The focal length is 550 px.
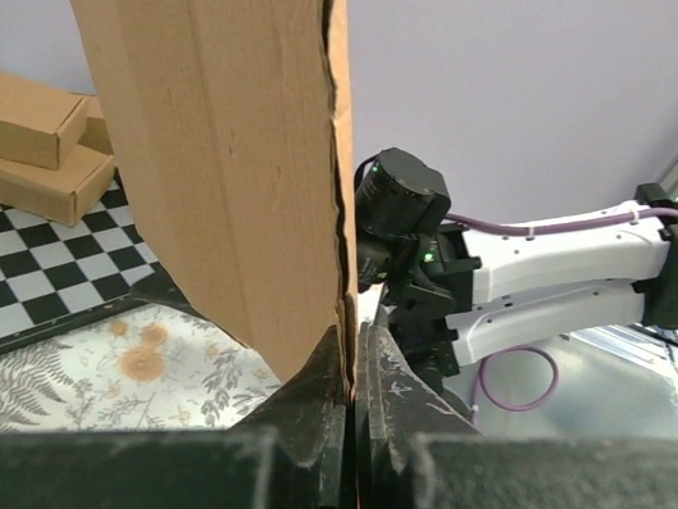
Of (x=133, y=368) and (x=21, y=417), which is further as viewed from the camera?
(x=133, y=368)

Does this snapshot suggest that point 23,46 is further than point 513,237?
Yes

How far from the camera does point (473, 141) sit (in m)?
0.787

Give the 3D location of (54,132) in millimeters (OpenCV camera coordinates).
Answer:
(-323, -138, 646)

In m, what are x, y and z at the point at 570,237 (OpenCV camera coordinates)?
(0.211, -0.015, 0.489)

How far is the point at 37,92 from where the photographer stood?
2.255 ft

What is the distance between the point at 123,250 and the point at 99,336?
12.0cm

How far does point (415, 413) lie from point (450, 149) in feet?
2.481

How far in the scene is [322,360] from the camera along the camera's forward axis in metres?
0.110

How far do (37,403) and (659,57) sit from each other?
808 millimetres

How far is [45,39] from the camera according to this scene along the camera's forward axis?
2.767 feet

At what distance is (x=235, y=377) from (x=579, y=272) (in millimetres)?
384

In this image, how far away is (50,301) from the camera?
1.975ft

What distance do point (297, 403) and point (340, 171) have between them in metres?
0.047

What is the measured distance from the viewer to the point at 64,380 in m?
0.564

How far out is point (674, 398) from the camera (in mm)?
846

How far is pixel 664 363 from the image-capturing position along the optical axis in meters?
0.906

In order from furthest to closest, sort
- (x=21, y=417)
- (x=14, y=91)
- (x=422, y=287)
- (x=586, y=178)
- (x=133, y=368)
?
(x=586, y=178)
(x=14, y=91)
(x=133, y=368)
(x=21, y=417)
(x=422, y=287)

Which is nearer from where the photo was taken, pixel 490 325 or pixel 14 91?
pixel 490 325

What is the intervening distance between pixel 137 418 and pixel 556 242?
1.443 feet

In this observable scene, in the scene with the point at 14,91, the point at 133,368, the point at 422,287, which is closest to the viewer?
the point at 422,287

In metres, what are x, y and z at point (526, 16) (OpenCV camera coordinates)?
(0.233, -0.296, 0.677)

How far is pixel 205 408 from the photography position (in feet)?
1.925
